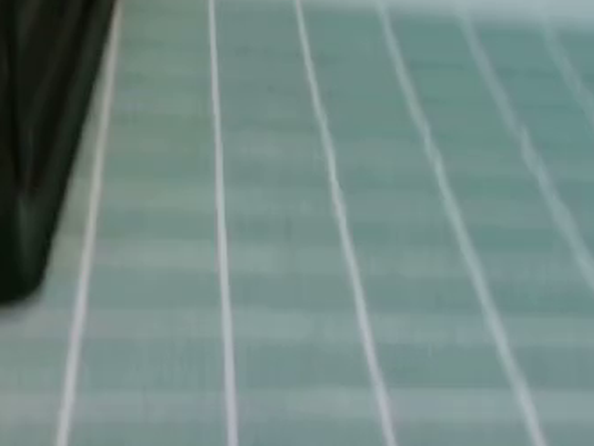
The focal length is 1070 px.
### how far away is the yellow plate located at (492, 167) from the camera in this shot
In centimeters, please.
I don't see any yellow plate in this image.

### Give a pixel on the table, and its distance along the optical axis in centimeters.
(400, 350), 30cm

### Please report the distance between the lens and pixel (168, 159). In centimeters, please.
Looks like 36cm.

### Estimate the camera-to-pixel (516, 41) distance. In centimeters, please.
46cm.

